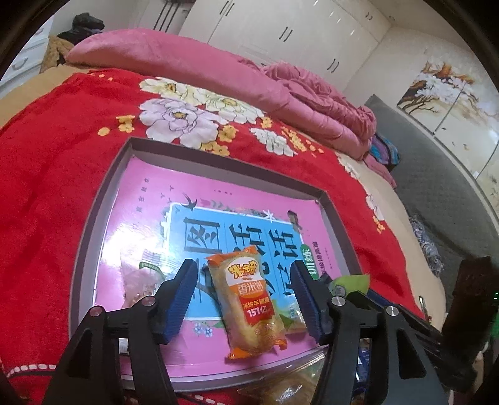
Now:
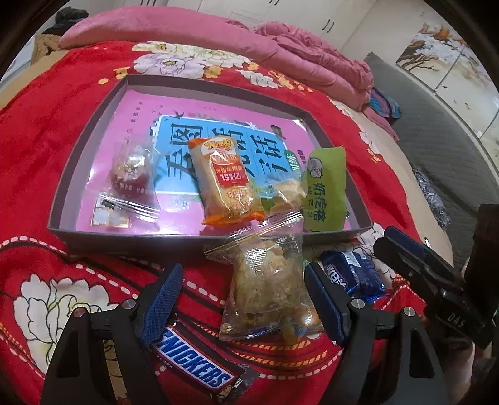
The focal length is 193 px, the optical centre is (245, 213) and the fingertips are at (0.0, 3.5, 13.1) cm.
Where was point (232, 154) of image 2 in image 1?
[257, 280]
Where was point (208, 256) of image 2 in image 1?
[240, 393]
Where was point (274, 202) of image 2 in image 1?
[294, 322]
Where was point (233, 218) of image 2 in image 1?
[259, 353]
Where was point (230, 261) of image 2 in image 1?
[260, 398]
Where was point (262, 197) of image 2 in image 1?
[283, 318]
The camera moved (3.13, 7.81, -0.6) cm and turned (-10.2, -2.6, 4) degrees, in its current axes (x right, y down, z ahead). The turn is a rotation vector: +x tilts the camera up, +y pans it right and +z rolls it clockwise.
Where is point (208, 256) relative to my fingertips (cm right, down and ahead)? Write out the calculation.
Same point in image 1: (240, 393)
Lens distortion: too large to triangulate
Depth by eye ~ 11.5 cm
Right of the camera ~ -2.3 cm
Down from the camera ~ 2.7 cm
Offset = (right, down, depth) - fingertips = (-2.3, 2.7, 11.5) - (0.0, 3.5, 13.1) = (-2.3, -0.8, -1.6) cm
Between the fingers? maybe
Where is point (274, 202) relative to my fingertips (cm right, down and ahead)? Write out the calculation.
Same point in image 1: (294, 322)
Lens distortion: too large to triangulate
Depth by eye ~ 16.8 cm
Right of the camera = (x - centre x) * depth / focal length = (274 - 245) * 16.8 / 193 = 2.5 cm
Down from the camera = (y - centre y) * depth / focal length = (202 - 213) * 16.8 / 193 = -1.0 cm
Offset = (right, down, depth) - fingertips = (2.5, -1.0, 16.8) - (0.0, 3.5, 13.1) = (2.5, -4.5, 3.7) cm
Between the fingers? no
